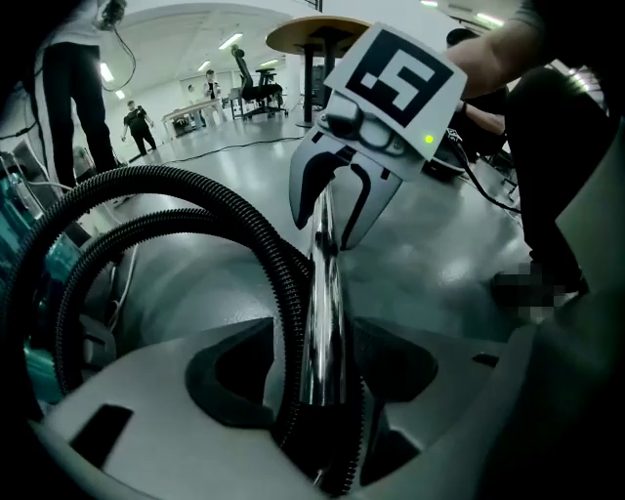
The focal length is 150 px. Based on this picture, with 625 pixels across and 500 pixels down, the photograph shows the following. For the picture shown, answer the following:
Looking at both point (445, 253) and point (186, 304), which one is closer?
point (186, 304)

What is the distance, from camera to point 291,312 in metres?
0.12

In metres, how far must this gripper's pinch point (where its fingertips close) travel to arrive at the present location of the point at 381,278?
0.19

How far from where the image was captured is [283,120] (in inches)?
54.70

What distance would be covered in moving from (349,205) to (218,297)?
365 mm

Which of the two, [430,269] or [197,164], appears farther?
[197,164]

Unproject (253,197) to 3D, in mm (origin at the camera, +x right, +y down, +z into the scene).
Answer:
(-173, -141, 394)

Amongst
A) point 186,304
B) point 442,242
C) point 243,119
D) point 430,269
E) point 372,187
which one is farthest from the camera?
point 243,119

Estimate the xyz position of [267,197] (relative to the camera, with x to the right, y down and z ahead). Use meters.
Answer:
(-0.132, -0.139, 0.396)

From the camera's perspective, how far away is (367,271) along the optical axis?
266mm

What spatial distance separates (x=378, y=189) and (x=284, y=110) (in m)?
2.78

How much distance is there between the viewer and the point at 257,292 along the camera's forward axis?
235 mm

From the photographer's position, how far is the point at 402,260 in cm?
28.8

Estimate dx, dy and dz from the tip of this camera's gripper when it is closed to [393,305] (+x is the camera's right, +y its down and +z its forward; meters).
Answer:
(0.129, 0.048, 0.118)

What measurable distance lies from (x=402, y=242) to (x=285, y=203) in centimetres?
31.1

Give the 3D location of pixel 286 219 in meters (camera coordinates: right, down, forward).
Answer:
(-0.065, -0.066, 0.347)

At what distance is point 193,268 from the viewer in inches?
9.71

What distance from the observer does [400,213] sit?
38.5 centimetres

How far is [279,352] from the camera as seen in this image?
0.18 metres

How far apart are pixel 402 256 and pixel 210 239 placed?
42.7cm

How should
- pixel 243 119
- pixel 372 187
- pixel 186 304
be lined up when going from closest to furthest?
1. pixel 372 187
2. pixel 186 304
3. pixel 243 119

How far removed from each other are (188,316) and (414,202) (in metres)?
0.65

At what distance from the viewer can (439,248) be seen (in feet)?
1.03

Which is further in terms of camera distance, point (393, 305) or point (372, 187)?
point (393, 305)

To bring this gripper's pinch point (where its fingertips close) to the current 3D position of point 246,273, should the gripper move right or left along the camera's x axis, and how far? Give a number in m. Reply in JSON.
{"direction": "left", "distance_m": 0.130}

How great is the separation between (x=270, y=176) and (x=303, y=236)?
30.7cm

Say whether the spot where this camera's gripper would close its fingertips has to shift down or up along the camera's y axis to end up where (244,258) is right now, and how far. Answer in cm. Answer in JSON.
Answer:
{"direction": "up", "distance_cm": 3.1}
